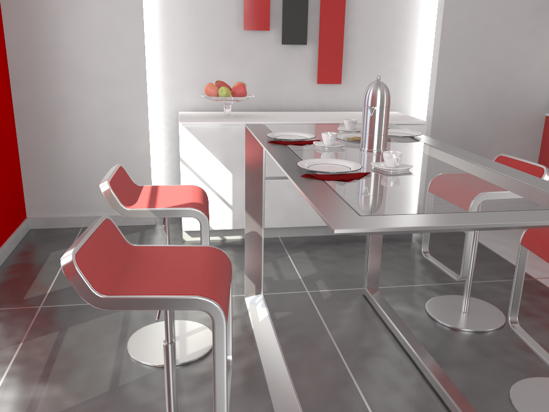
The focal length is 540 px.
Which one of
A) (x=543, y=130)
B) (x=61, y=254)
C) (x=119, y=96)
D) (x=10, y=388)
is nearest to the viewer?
(x=10, y=388)

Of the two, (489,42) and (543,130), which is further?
(543,130)

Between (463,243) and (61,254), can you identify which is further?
(463,243)

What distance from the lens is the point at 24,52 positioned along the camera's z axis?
12.6 feet

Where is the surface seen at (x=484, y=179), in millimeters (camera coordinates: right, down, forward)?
(658, -84, 1702)

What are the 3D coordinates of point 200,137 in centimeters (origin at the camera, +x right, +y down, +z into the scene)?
(-51, -48, 375)

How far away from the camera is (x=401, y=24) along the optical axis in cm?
445

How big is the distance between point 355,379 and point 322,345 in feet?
0.98

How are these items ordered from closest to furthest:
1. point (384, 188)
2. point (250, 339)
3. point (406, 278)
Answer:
1. point (384, 188)
2. point (250, 339)
3. point (406, 278)

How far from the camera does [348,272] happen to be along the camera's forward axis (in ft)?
11.5

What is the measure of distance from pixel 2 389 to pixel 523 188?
2.14 m

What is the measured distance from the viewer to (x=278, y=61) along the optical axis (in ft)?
14.3

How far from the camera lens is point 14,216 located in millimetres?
3880

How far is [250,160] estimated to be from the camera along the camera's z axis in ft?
9.34

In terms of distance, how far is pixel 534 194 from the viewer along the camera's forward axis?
5.03 ft

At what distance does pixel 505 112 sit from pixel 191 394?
3657mm

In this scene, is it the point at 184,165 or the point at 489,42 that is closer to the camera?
the point at 184,165

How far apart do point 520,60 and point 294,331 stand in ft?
10.4

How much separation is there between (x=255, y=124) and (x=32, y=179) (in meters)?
2.19

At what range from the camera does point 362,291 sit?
127 inches

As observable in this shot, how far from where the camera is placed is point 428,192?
1.53m

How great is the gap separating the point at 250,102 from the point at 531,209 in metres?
3.27

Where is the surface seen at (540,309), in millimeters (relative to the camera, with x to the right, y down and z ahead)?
(1502, 582, 3043)
